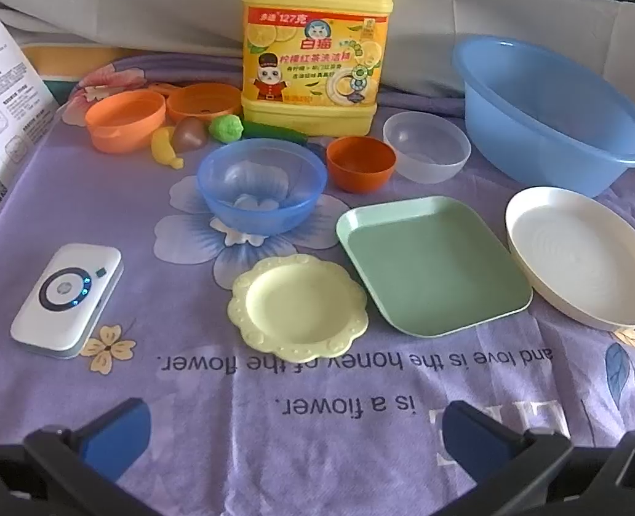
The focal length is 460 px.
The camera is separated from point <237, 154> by 39.5 cm.
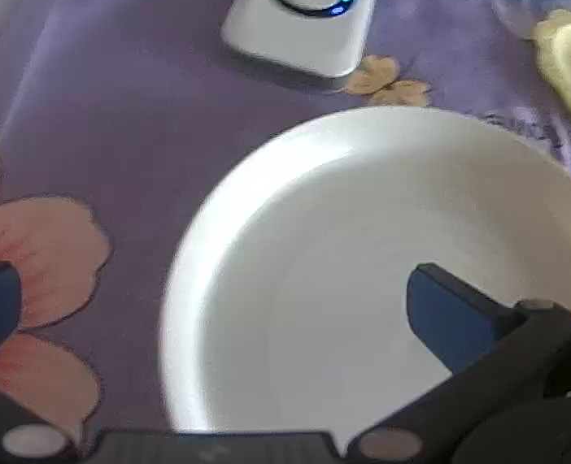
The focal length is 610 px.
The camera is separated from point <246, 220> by 21.3 cm.
